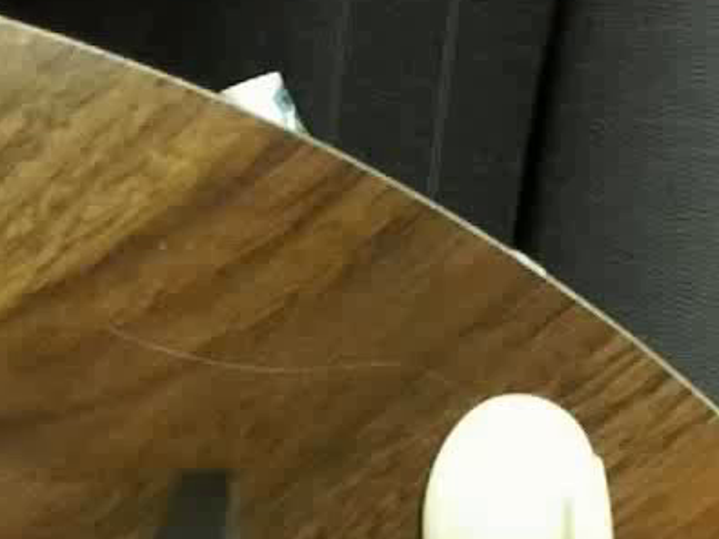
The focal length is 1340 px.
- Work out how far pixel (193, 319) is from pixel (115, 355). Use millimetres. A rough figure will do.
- 16mm
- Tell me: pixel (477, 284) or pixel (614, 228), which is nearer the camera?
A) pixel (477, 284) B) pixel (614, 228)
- A) pixel (477, 284)
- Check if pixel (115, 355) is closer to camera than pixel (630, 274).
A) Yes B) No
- A) Yes
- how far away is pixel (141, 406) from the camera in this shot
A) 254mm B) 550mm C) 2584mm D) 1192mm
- A) 254mm
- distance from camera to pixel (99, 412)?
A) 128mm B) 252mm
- B) 252mm
